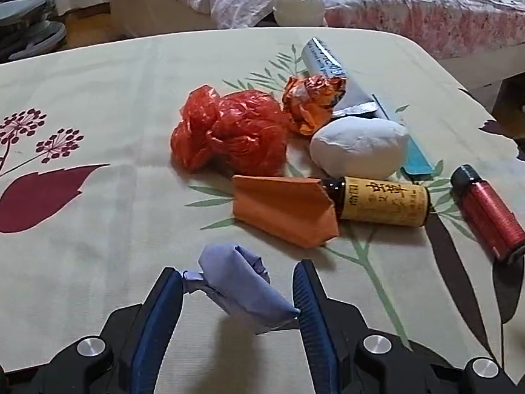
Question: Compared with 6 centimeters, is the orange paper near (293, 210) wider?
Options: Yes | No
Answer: No

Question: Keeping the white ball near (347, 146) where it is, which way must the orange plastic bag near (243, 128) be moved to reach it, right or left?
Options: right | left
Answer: right

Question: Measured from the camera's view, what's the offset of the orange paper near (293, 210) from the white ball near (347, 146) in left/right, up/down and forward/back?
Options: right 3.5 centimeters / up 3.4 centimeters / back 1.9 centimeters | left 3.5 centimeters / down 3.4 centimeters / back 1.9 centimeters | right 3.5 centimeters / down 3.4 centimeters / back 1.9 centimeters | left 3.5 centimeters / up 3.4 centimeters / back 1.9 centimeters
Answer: left 3.5 centimeters / down 3.4 centimeters / back 1.9 centimeters

